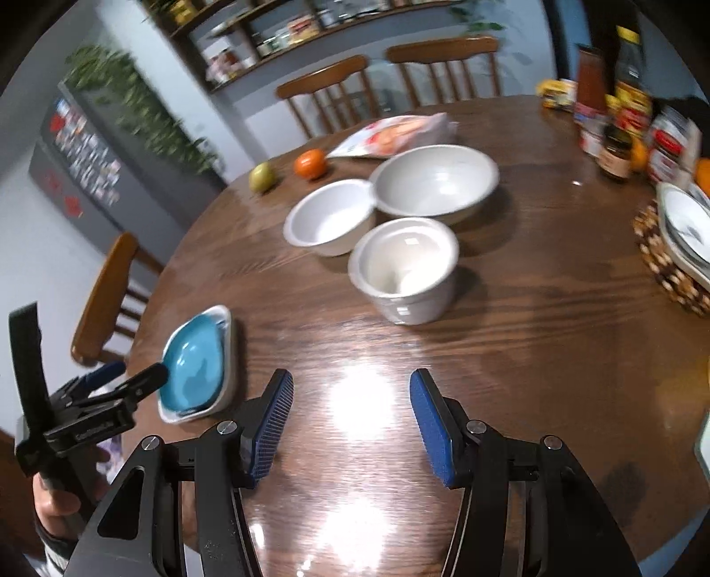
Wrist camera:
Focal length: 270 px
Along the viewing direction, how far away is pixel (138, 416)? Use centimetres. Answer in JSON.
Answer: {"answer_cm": 32.8}
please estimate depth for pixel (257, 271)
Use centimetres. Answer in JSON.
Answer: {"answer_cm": 37.7}
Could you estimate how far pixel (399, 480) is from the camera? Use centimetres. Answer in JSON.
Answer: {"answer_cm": 17.6}
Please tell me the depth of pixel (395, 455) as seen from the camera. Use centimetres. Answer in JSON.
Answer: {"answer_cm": 18.8}
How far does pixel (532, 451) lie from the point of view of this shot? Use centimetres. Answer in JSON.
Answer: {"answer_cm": 6.5}
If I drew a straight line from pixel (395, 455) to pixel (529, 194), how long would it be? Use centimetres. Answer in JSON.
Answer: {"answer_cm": 32.1}
